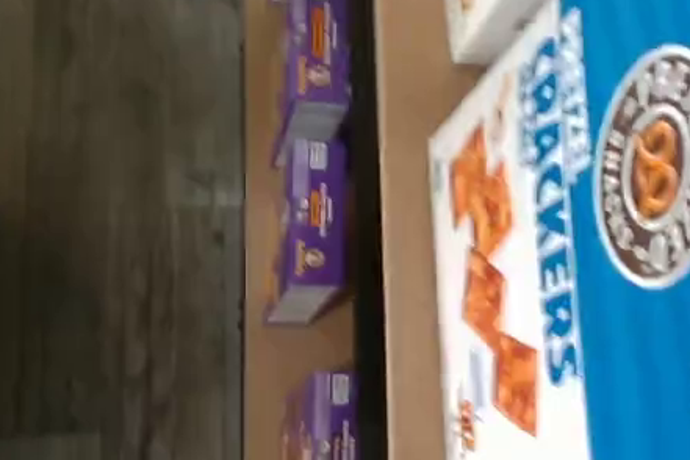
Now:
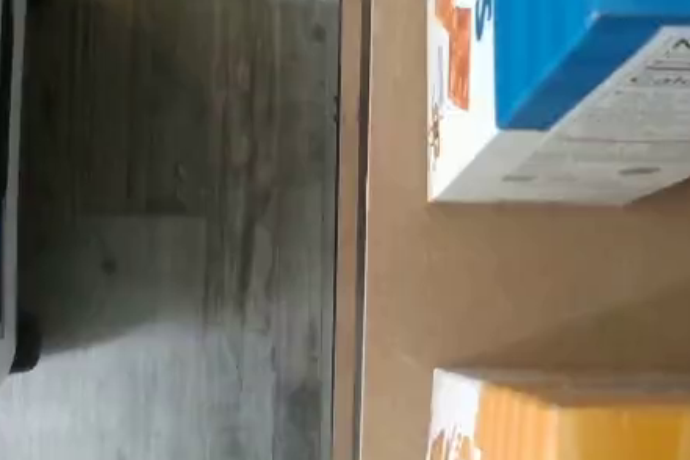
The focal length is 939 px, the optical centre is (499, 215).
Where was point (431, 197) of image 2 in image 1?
out of view
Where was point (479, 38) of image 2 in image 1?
[556, 383]
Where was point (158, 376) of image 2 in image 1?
out of view
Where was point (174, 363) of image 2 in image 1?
out of view
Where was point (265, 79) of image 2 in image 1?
[163, 285]
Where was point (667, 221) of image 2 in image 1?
out of view
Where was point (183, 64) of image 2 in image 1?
[77, 275]
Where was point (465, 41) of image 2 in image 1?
[527, 372]
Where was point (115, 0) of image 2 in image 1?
[4, 213]
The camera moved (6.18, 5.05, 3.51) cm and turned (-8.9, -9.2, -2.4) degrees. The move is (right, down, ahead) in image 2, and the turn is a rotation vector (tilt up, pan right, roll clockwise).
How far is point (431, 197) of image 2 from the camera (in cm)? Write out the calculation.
In image 1: out of view, so can't triangulate
Estimated depth ≈ 32.8 cm
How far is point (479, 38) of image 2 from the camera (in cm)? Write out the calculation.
In image 1: (556, 383)
Lens distortion: small
Corrected for the turn = (556, 383) rotated by (8.9, 9.2, 2.4) degrees = (704, 243)
Shift in x = 704 - 479 = 225 px
Pixels from centre = 704 - 499 = 205 px
Depth = (focal length * move right - pixels from centre * move ahead) / shift = (939 * 6.18 - 205 * 3.51) / 225 = (5803.02 - 719.55) / 225 = 5083.47 / 225 = 22.6 cm
